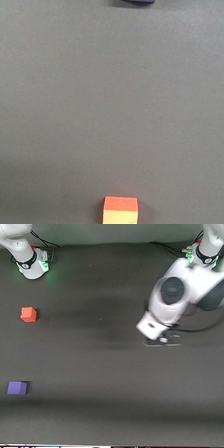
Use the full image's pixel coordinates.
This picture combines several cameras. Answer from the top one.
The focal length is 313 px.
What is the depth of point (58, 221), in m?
0.628
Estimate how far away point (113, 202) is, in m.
0.589
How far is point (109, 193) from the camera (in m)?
0.605
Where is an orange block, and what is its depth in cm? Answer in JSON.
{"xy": [120, 220], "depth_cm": 56.4}
